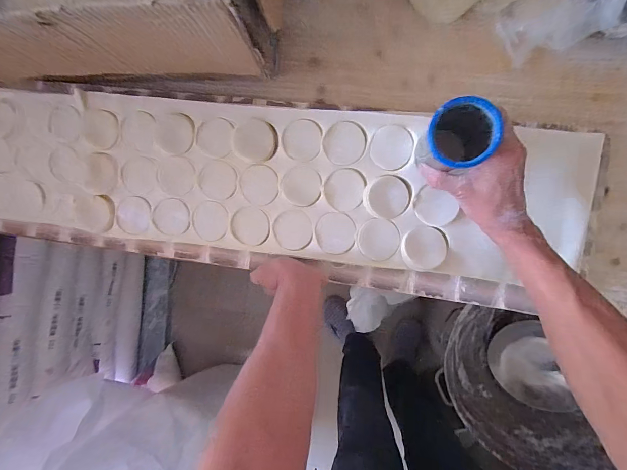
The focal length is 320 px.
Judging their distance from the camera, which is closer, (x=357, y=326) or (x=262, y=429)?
(x=262, y=429)

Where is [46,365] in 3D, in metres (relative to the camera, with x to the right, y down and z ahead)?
(-0.734, 0.356, 0.848)

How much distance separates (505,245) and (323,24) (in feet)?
1.436

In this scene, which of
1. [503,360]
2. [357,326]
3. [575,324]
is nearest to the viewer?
[575,324]

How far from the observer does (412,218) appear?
0.483 m

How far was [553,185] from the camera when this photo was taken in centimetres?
46.0

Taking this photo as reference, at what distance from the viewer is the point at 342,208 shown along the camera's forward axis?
0.491 m

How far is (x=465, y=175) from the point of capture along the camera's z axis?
0.380m

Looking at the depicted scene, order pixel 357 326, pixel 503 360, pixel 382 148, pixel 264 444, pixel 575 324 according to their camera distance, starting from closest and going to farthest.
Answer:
pixel 264 444 < pixel 575 324 < pixel 382 148 < pixel 357 326 < pixel 503 360

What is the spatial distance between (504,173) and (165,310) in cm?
128.4

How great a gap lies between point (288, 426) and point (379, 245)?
0.280 meters

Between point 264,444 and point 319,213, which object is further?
point 319,213

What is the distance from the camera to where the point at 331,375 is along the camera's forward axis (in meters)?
1.215

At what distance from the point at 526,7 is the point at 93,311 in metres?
1.304

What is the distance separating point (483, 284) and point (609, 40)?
383 millimetres

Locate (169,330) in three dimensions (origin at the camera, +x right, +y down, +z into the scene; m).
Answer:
(-0.591, 0.391, 1.281)

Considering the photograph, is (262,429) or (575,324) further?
(575,324)

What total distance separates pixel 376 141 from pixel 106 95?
44.8 centimetres

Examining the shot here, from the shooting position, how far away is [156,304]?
1.267 metres

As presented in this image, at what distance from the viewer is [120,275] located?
3.625 ft

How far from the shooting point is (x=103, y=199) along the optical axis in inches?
20.72

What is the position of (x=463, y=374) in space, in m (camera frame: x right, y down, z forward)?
(0.395, 0.370, 0.859)

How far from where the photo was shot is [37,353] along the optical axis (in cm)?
82.6
